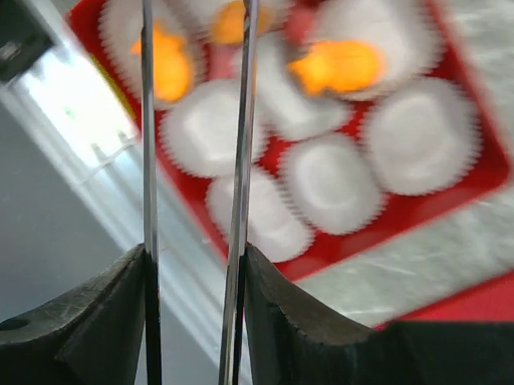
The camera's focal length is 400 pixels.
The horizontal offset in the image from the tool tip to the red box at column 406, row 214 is 148 mm to the right.
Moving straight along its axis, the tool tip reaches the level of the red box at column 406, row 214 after 98 mm.
